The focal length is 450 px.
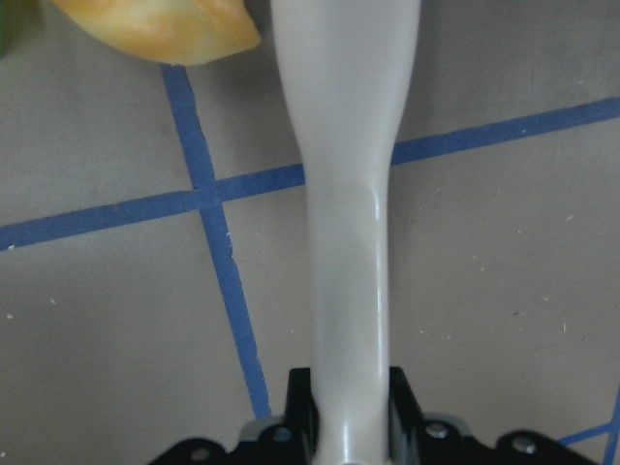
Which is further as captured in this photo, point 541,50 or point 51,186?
point 541,50

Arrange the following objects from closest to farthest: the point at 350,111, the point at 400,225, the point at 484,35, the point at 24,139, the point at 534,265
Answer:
the point at 350,111
the point at 24,139
the point at 484,35
the point at 400,225
the point at 534,265

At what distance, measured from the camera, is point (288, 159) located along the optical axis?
0.625 ft

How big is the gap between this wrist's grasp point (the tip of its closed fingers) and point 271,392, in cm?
9.1

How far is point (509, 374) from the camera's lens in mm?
277

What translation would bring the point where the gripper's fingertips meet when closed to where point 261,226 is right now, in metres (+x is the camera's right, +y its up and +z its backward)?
(-0.034, 0.061, -0.040)

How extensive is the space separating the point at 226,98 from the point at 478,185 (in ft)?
0.41

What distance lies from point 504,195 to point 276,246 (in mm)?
115

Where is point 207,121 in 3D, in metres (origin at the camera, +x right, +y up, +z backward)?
(-0.041, 0.044, -0.177)

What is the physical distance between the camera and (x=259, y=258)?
20.6 cm

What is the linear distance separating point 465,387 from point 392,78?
0.709 feet

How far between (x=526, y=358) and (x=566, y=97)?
0.16 meters

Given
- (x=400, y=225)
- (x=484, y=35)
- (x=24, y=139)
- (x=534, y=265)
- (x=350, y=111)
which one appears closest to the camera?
(x=350, y=111)

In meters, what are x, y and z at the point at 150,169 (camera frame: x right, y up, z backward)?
(-0.064, 0.026, -0.180)

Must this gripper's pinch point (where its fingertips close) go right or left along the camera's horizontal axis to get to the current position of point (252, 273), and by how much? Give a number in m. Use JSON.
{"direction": "left", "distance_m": 0.040}

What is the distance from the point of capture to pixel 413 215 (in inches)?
8.48

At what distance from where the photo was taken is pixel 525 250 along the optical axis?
0.786 feet

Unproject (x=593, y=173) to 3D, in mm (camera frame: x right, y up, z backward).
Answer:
(144, 31, -229)

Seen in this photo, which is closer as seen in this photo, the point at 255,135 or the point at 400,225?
the point at 255,135

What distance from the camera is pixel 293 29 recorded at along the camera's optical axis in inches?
4.67

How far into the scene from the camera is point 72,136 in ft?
0.55

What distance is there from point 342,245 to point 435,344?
0.495 ft

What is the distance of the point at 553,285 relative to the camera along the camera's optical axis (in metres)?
0.25

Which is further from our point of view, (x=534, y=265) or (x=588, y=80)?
(x=534, y=265)

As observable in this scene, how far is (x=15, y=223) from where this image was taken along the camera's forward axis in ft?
0.58

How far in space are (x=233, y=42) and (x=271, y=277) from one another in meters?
0.10

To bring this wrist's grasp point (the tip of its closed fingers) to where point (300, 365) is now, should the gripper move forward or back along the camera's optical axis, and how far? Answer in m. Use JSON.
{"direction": "forward", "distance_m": 0.077}
